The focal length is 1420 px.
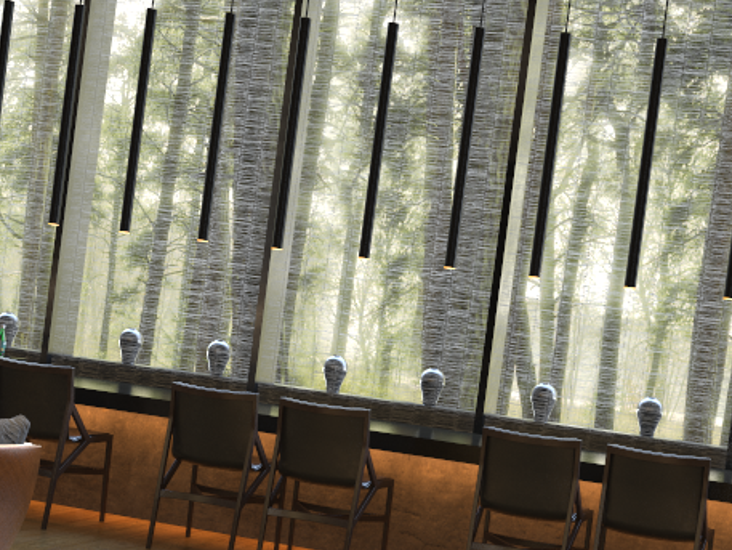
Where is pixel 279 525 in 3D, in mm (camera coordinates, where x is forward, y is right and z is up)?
(7244, -446, -1289)

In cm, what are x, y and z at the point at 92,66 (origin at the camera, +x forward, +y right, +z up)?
(966, -184, 139)

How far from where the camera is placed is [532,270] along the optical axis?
24.0ft

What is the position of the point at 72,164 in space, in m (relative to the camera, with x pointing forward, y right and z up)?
(9.54, -1.95, 0.73)

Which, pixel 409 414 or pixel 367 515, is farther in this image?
pixel 409 414

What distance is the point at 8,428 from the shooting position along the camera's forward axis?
5.25 meters

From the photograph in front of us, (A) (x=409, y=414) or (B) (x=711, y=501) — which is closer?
(B) (x=711, y=501)

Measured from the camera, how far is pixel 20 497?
5182 millimetres

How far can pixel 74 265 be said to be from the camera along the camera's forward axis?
9.51 metres

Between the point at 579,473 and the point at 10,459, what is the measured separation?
260 centimetres

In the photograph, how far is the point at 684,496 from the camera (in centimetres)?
623

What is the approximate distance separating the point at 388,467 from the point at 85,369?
2841 mm

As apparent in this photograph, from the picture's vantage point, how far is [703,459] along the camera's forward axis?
6.18 m

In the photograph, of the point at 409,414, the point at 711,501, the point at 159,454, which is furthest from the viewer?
the point at 409,414

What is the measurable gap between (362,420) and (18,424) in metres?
1.90

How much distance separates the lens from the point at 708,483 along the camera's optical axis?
6602 mm

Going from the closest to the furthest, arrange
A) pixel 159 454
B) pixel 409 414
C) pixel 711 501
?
pixel 711 501, pixel 159 454, pixel 409 414

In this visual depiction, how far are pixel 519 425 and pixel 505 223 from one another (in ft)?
4.00

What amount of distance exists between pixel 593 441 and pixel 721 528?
155 cm

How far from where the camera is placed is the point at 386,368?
73.1 feet

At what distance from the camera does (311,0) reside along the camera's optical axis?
360 inches

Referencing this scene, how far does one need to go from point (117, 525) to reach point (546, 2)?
13.1 ft

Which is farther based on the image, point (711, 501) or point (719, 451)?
point (719, 451)
